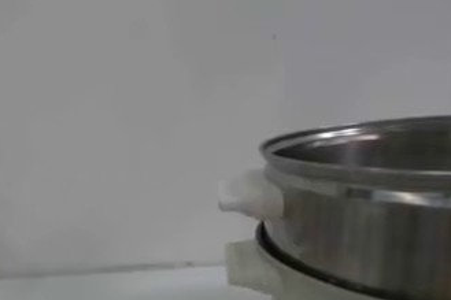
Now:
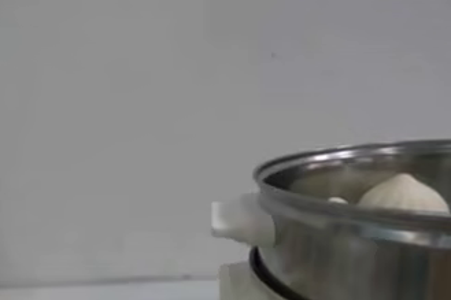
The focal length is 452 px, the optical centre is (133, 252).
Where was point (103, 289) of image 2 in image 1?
[104, 277]
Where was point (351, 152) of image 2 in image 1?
[358, 129]
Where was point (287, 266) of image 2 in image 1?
[295, 237]
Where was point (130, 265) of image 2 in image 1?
[132, 252]
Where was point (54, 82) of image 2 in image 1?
[52, 68]
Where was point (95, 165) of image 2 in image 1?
[95, 151]
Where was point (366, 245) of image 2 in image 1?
[376, 210]
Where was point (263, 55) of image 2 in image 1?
[263, 38]
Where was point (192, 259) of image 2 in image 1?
[193, 246]
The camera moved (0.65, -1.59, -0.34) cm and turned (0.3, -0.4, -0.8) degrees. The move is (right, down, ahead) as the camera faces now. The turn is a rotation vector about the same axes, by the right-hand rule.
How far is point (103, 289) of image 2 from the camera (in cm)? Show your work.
In image 1: (104, 277)
Lens distortion: small
Corrected for the turn = (104, 277) rotated by (-0.3, 0.4, 0.8) degrees = (107, 279)
Disparity in y = 279 − 289 = -10 px
Pixels from centre = 279 − 252 = 27 px
Depth = (focal length × move down − pixels from centre × move ahead) / disparity = (452 × (-1.59) − 27 × (-0.34)) / (-10) = (-718.68 − (-9.18)) / (-10) = -709.5 / (-10) = 71.0 cm
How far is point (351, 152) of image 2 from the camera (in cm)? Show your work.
In image 1: (358, 129)
Lens distortion: small
Corrected for the turn = (358, 129) rotated by (-0.3, 0.4, 0.8) degrees = (363, 134)
Disparity in y = 134 − 152 = -18 px
Pixels from centre = 134 − 252 = -118 px
Depth = (focal length × move down − pixels from centre × move ahead) / disparity = (452 × (-1.59) − (-118) × (-0.34)) / (-18) = (-718.68 − 40.12) / (-18) = -758.8 / (-18) = 42.2 cm
